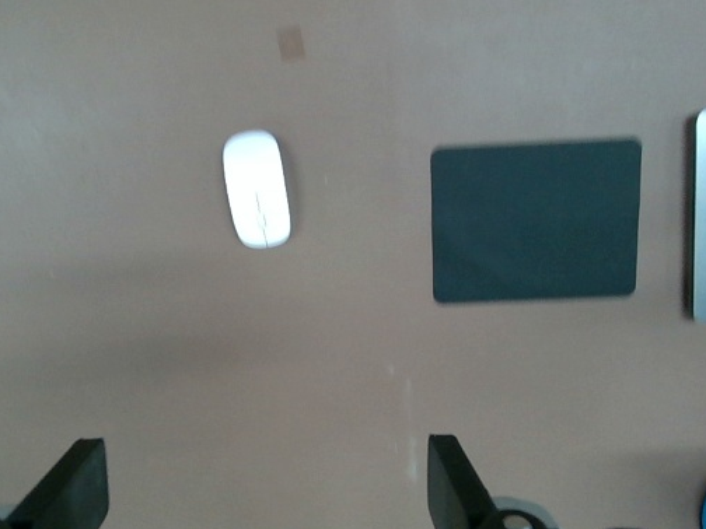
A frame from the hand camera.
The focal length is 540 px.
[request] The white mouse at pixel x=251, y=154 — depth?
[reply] approx. 54.0 cm
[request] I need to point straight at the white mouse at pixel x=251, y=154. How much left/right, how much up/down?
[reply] left: 4.3 cm, then up: 11.5 cm
